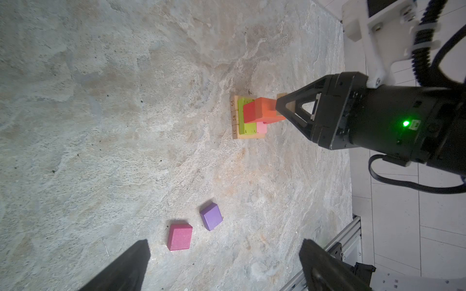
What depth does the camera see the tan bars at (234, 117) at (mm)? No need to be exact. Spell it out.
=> three hundred five millimetres
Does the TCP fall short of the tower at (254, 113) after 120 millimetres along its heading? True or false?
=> true
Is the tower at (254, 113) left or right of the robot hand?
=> right
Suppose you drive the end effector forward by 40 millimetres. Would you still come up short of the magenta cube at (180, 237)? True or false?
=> true
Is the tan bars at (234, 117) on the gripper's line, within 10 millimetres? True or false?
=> false
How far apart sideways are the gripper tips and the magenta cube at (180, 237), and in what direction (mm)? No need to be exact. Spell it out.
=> left: sixty-three millimetres
